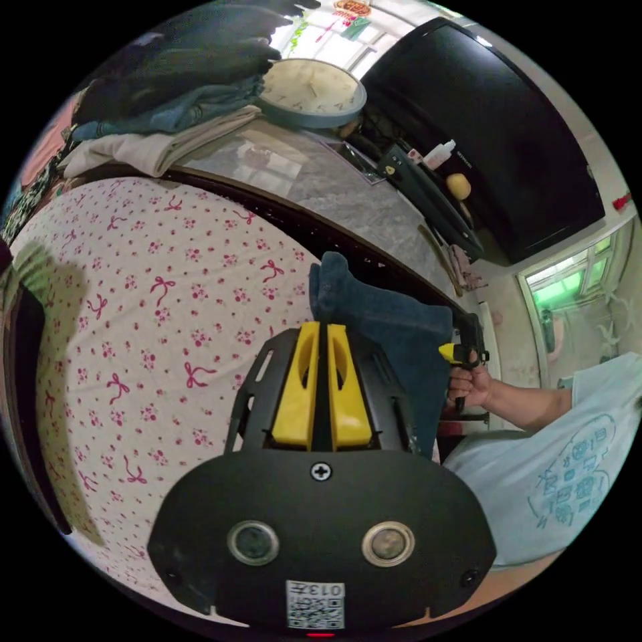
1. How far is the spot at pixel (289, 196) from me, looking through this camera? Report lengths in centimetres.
The depth is 26.3 centimetres.
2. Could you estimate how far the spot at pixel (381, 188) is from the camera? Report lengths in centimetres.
Close to 44.7 centimetres.
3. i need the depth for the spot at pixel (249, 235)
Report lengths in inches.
It's 9.3 inches away.
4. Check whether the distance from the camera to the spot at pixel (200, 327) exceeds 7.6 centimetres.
yes
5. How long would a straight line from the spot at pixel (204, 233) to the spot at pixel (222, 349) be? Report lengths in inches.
Approximately 6.2 inches.
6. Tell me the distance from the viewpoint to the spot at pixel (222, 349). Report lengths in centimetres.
Maybe 18.8 centimetres.
